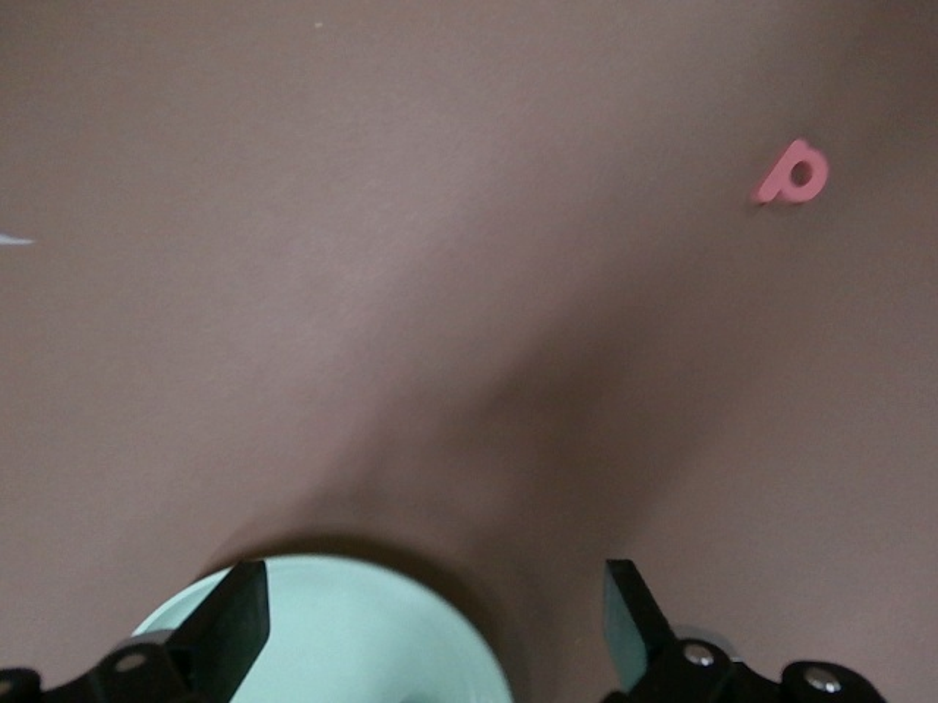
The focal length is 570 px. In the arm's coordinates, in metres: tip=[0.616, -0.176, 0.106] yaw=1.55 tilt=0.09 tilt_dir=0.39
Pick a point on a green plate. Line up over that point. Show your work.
Green plate: pixel (345, 637)
Going straight down, the gripper lands at: (444, 448)
Offset right in the picture ≈ -0.052 m
Offset up in the picture ≈ -0.093 m
Picture right, in the arm's axes = (cos(yaw), sin(yaw)) = (cos(1.55), sin(1.55)) = (0.021, 1.000)
Picture up, in the arm's axes = (-sin(yaw), cos(yaw)) = (-1.000, 0.021)
Move = offset right · picture right + offset up · picture up = -0.052 · (0.021, 1.000) + (-0.093) · (-1.000, 0.021) = (0.092, -0.054) m
Goal = tip + move = (0.616, -0.176) + (0.092, -0.054) = (0.708, -0.230) m
Length of the move = √(0.092² + (-0.054)²) = 0.107 m
Already lined up (within 0.02 m)? 0.107 ≥ 0.02, so no
